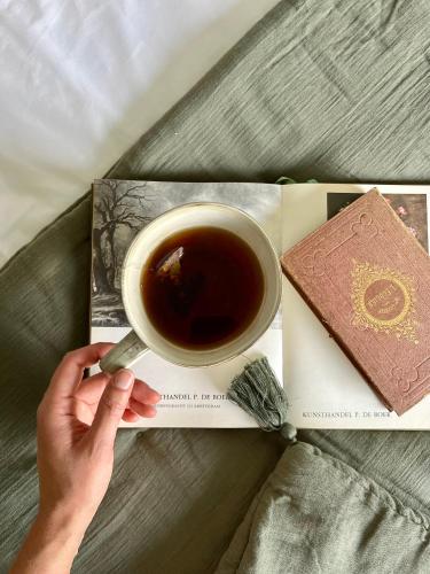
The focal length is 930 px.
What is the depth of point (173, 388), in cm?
62.4
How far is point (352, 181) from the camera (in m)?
0.641
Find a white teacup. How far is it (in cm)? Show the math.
Location: (137, 305)
Edge pixels: (114, 370), (253, 220)
Apparent size = sqrt((253 - 114)^2 + (370 - 220)^2) = 205 px
Actual size ≈ 12.0 cm
Distance from the camera = focal length * actual size / apparent size = 930 * 12.0 / 205 = 54.4 cm
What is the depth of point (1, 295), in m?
0.621
